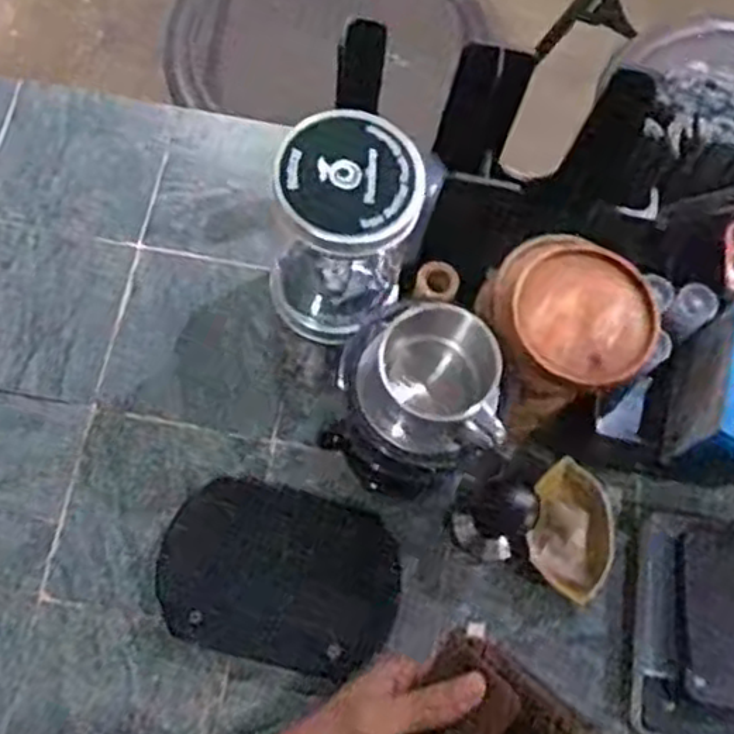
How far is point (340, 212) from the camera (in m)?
0.55
